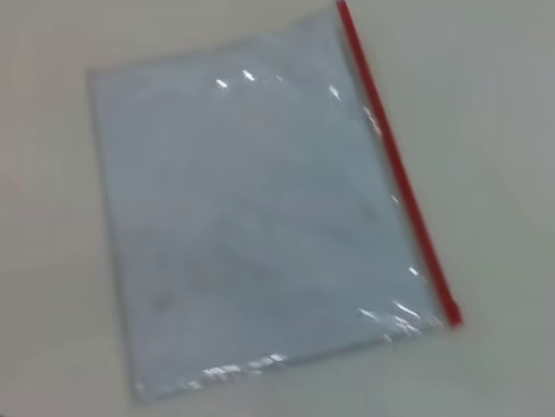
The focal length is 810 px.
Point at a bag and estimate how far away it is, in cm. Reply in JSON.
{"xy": [256, 201], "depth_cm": 64.9}
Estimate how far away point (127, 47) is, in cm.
73.3
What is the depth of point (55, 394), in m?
0.56
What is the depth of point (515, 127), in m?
0.70
